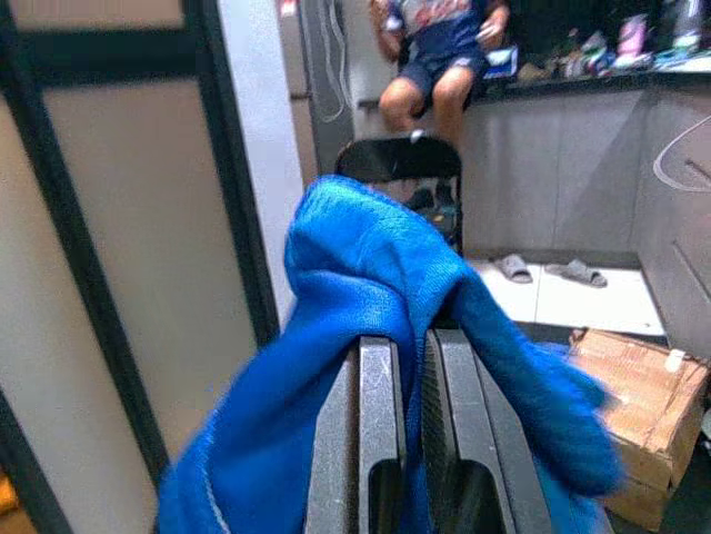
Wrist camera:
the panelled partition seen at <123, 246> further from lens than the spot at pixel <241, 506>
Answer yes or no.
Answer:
Yes
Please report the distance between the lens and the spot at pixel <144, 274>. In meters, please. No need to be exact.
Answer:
Approximately 0.82 meters
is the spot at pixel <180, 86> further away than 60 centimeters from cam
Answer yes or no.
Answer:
Yes
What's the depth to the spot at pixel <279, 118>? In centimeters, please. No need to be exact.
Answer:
Approximately 101 centimeters
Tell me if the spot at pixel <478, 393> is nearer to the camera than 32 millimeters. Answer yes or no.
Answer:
No
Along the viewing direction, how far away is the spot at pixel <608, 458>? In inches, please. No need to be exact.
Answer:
Approximately 4 inches
